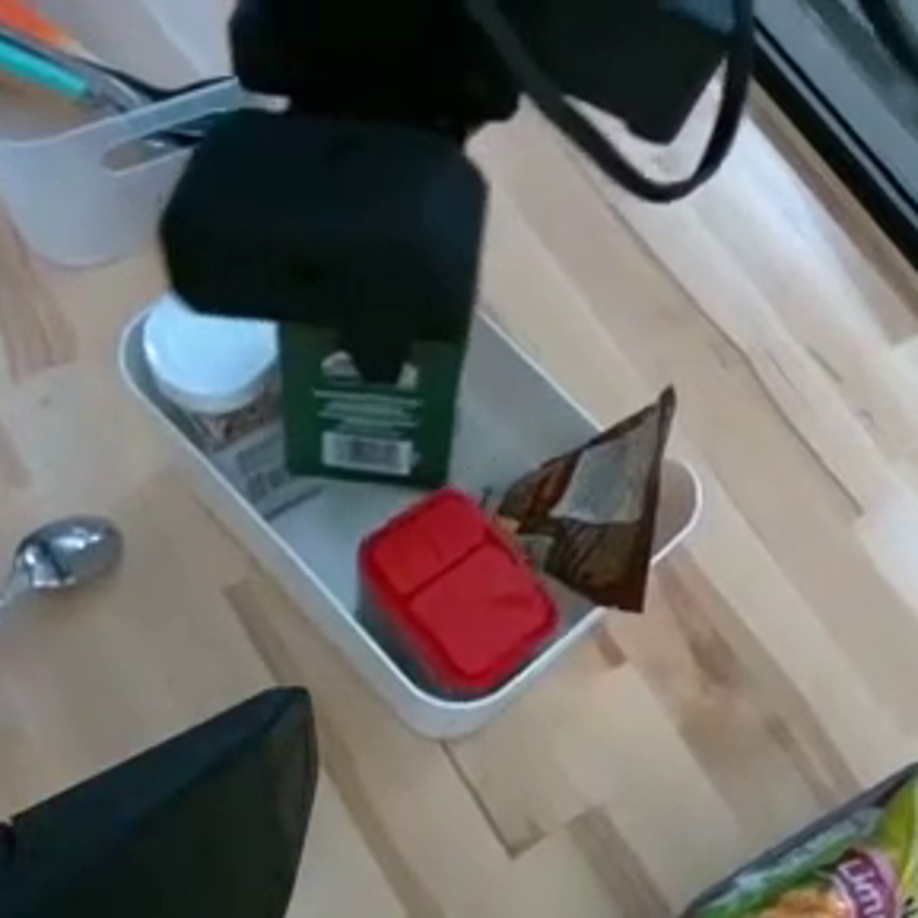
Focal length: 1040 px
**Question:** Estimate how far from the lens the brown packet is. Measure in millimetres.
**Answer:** The brown packet is at a depth of 403 millimeters.

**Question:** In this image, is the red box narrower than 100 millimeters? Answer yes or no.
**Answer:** yes

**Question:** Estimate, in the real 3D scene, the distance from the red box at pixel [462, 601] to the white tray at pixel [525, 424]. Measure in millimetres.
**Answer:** The segment joining the red box at pixel [462, 601] and the white tray at pixel [525, 424] has a length of 137 millimeters.

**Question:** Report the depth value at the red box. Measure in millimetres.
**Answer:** The estimated depth of the red box from the camera is 349 millimeters.

